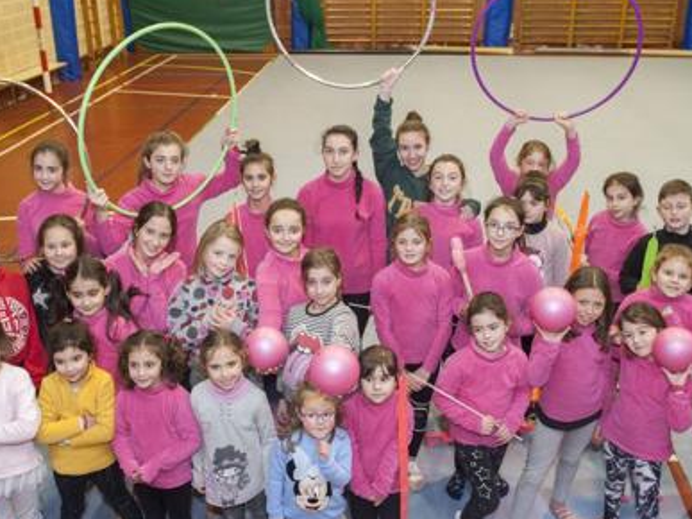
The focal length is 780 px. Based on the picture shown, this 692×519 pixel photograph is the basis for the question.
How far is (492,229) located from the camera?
341 centimetres

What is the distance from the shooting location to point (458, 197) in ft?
13.0

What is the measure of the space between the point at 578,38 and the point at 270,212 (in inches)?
509

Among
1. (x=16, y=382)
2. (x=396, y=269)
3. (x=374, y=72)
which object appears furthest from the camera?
(x=374, y=72)

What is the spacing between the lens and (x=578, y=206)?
719 cm

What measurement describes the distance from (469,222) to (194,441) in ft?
5.87

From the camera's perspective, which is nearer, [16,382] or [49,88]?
[16,382]

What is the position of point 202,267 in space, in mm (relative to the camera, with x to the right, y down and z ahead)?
(-633, 35, 3419)

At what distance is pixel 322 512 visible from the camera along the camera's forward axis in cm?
300

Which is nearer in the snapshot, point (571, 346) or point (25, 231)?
point (571, 346)

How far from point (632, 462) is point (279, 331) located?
153 cm

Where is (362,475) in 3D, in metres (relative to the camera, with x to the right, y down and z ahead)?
(0.06, 0.84, 3.08)

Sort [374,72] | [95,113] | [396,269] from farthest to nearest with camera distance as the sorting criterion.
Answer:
1. [374,72]
2. [95,113]
3. [396,269]

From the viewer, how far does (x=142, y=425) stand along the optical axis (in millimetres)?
3037

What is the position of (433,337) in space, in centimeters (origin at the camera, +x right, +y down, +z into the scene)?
(40, 35, 355)

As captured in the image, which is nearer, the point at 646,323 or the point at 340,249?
the point at 646,323

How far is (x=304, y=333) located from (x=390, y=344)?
44cm

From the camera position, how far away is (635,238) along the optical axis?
4.11m

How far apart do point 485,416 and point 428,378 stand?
467 millimetres

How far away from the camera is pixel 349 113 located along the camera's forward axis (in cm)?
1031

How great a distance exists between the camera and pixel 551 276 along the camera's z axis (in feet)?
13.4

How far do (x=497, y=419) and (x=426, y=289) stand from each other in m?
0.64

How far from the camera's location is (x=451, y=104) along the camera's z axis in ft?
35.3
